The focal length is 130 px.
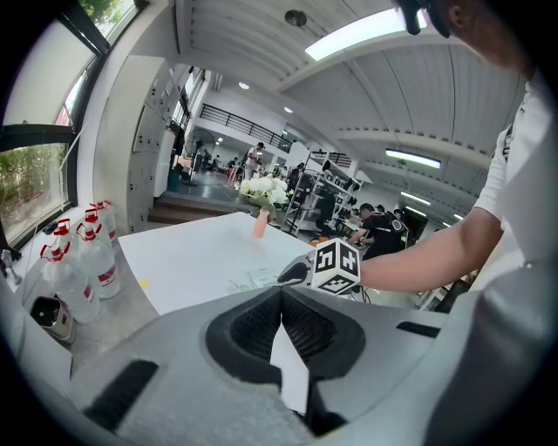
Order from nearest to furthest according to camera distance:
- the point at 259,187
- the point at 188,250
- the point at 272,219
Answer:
1. the point at 188,250
2. the point at 259,187
3. the point at 272,219

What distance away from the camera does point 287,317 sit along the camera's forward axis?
3.67 inches

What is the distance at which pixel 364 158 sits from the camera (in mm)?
3667

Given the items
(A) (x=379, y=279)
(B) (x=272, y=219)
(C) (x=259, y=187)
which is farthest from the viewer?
(B) (x=272, y=219)

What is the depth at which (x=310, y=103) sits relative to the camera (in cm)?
225.0

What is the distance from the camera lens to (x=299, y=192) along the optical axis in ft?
10.88

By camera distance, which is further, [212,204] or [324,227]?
[324,227]

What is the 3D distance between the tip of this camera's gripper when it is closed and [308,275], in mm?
197

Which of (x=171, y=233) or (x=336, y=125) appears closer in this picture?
(x=171, y=233)

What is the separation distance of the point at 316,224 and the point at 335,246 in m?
3.17

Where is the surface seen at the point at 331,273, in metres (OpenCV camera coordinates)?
(0.088, 0.086, 0.201)

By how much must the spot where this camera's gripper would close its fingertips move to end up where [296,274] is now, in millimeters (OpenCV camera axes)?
(39, 90, 224)

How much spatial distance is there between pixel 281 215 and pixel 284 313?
3.68 meters

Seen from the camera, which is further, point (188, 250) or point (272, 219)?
point (272, 219)

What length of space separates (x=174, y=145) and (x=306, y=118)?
128.10 inches

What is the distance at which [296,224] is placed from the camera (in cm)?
324.4

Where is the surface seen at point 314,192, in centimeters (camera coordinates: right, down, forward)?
(87.1, -68.9, 309.6)

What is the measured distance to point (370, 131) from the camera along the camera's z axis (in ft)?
7.53

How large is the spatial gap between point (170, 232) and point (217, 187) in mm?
3771

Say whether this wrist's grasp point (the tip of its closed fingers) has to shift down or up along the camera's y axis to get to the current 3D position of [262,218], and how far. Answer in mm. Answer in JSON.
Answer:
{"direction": "up", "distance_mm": 68}

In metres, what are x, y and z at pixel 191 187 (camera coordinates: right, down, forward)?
(-2.182, -0.842, 2.901)

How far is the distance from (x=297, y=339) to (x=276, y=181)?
0.53 meters

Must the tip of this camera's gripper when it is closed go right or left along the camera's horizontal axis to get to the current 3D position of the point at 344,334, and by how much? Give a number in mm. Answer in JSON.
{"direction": "right", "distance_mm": 21}

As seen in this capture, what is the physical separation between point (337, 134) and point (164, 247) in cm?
416.9

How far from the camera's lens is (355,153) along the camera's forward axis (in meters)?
3.61

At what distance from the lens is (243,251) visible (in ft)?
1.64

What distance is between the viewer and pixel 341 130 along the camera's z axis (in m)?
2.92
